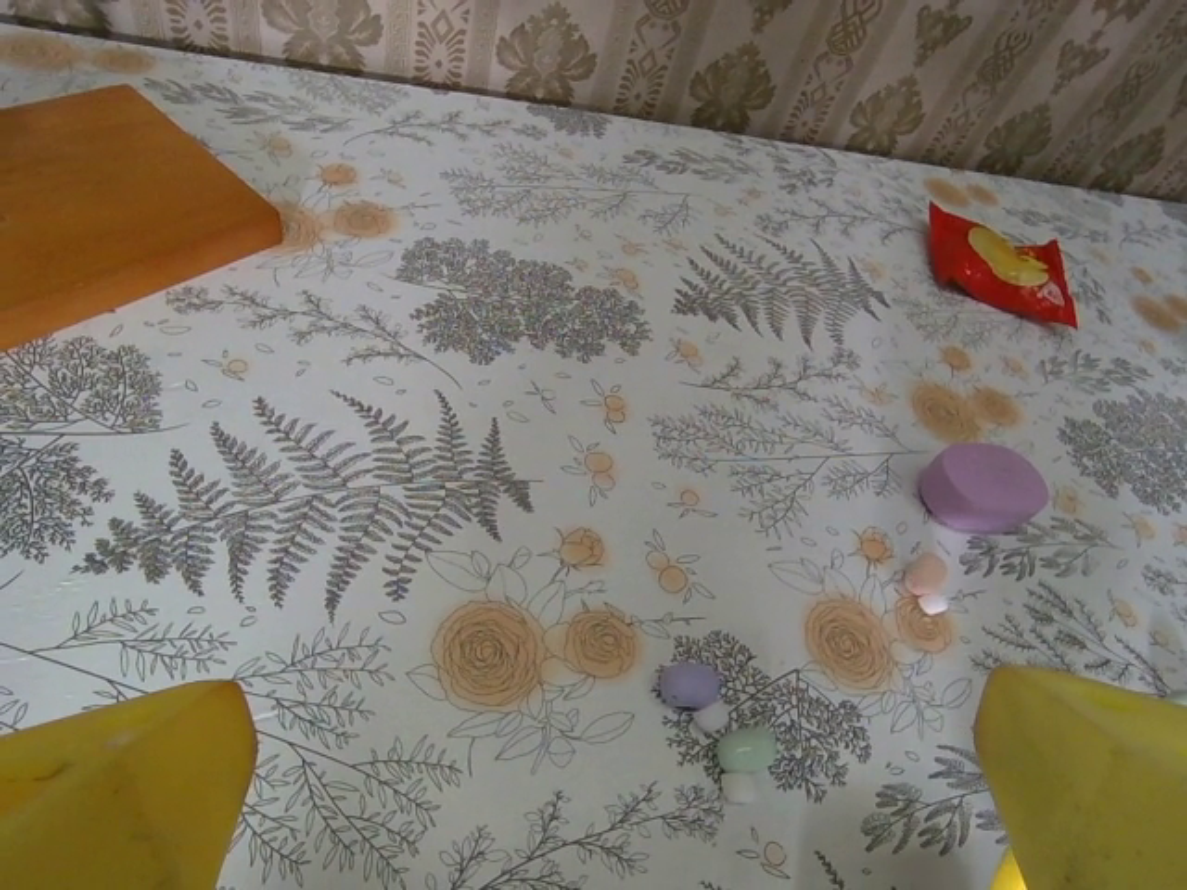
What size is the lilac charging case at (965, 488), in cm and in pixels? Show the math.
Physical size ≈ 6.1 cm
Opposite edges: (918, 488), (1046, 488)
Size in the image = 1046 - 918 = 128 px
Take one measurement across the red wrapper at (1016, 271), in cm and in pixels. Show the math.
Physical size ≈ 9.9 cm
Opposite edges: (929, 245), (1068, 287)
Size in the image = √((1068 - 929)² + (287 - 245)²) = 145 px
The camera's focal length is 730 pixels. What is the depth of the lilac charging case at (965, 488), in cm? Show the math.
Depth = focal length · physical size / size in the image = 730 · 6.1 / 128 = 34.8 cm
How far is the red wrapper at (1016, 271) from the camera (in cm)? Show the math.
Depth = focal length · physical size / size in the image = 730 · 9.9 / 145 = 49.8 cm
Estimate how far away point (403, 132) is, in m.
0.431
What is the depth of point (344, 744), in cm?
22.5
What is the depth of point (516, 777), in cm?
23.3
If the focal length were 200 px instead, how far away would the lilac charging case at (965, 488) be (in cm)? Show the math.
Depth = focal length · physical size / size in the image = 200 · 6.1 / 128 = 9.5 cm
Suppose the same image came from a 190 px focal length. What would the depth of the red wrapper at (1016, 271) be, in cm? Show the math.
Depth = focal length · physical size / size in the image = 190 · 9.9 / 145 = 13.0 cm
